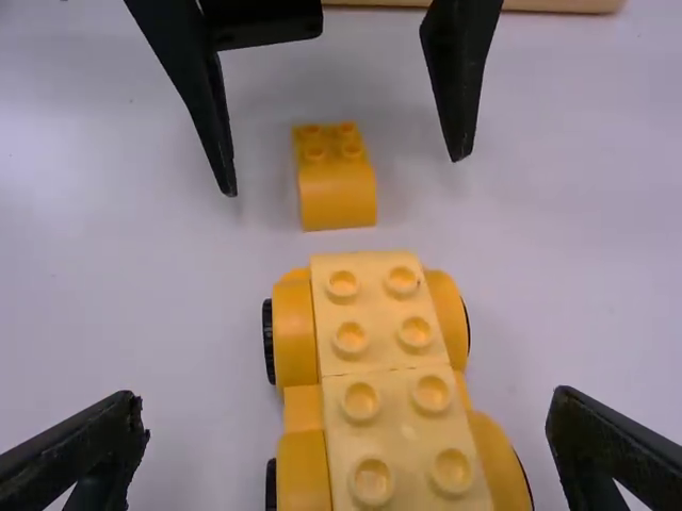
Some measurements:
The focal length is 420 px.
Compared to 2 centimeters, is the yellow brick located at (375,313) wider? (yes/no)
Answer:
Yes.
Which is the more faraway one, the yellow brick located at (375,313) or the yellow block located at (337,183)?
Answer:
The yellow block.
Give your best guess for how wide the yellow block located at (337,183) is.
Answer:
3.1 centimeters.
